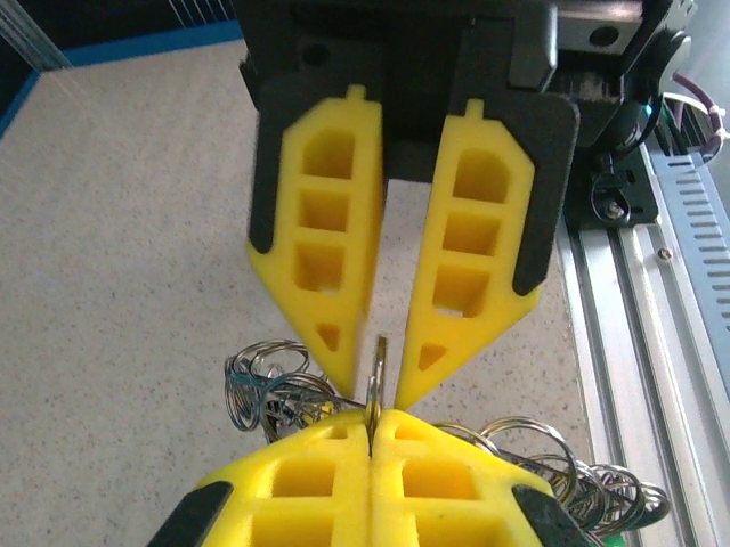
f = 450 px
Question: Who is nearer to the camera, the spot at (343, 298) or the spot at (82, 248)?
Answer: The spot at (343, 298).

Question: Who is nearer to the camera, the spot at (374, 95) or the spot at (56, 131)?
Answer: The spot at (374, 95).

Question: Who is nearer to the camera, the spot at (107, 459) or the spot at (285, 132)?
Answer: The spot at (285, 132).

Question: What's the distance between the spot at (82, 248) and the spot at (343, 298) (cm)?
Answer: 49.3 centimeters.

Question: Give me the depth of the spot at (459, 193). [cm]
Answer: 9.7 centimeters.

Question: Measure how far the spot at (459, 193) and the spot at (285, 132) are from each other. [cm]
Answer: 3.9 centimeters.

